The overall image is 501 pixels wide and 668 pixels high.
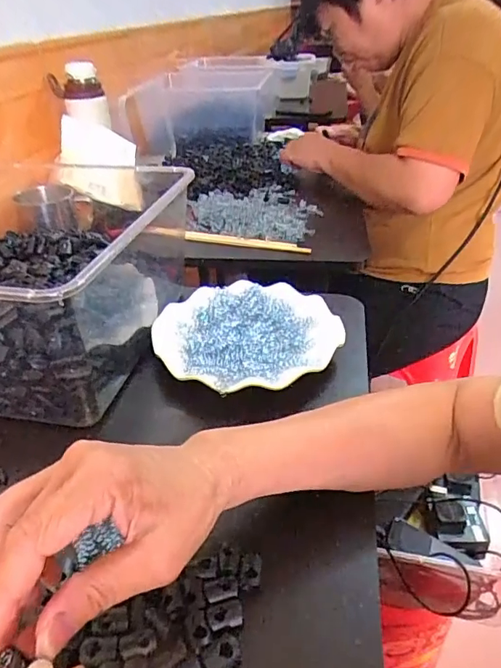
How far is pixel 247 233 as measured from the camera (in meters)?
0.747

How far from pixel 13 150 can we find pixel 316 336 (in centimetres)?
60.5

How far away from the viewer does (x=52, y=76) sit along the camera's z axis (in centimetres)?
80.3

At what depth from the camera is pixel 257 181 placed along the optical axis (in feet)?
3.070

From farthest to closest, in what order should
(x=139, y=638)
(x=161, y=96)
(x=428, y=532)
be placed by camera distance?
(x=161, y=96) > (x=428, y=532) > (x=139, y=638)

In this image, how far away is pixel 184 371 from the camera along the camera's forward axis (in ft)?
1.490

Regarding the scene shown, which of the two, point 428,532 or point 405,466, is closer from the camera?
point 405,466

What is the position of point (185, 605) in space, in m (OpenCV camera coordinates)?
(-0.038, 0.157, 0.290)

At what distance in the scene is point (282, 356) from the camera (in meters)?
0.471

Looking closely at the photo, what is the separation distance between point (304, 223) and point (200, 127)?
62.2 centimetres

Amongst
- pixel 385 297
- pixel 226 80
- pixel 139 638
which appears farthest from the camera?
pixel 226 80

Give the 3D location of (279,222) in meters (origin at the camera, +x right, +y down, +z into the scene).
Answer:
(0.044, -0.171, 0.766)

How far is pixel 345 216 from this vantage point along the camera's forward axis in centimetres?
87.2

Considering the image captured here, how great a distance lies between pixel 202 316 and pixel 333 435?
0.249 metres

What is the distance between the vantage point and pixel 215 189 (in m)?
0.874

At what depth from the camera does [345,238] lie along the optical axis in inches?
34.89

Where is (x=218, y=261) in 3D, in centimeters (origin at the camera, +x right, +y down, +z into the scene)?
(-4.6, -10.4, 71.1)

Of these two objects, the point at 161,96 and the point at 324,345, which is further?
the point at 161,96

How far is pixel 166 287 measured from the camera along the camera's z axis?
592 mm

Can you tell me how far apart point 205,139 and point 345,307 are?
726 millimetres

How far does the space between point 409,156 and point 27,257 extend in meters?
0.579

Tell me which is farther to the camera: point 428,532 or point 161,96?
point 161,96

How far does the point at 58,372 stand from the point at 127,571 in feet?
0.680
